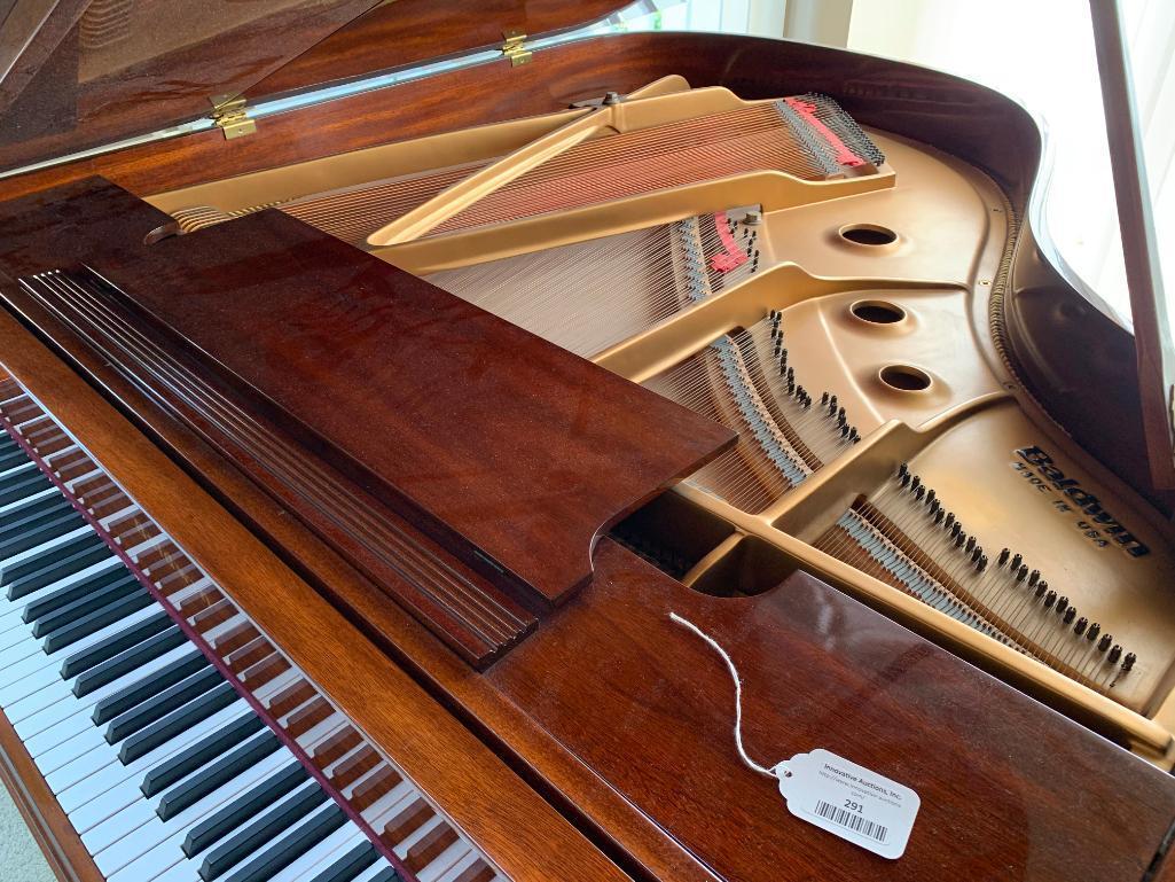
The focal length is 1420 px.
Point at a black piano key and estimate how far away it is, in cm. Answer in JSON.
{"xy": [243, 808], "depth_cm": 75.9}
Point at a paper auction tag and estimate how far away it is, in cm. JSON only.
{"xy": [848, 801], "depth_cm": 65.9}
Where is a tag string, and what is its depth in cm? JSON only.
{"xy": [737, 694], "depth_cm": 70.5}
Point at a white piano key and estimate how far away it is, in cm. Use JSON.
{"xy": [154, 832], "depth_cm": 76.5}
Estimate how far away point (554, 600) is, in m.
0.748
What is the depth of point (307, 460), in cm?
86.4
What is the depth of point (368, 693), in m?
0.725
